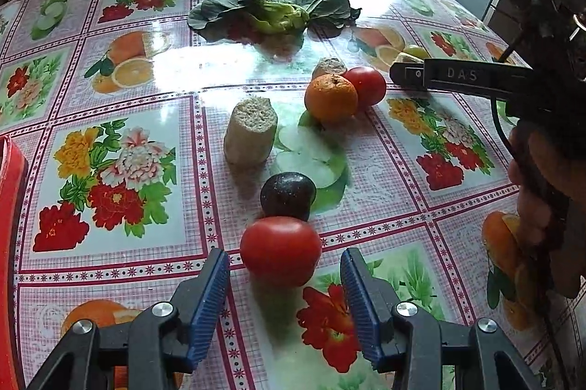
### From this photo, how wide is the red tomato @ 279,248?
0.032 metres.

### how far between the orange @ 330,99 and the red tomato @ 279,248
0.105 metres.

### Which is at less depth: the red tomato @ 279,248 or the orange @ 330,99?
The red tomato.

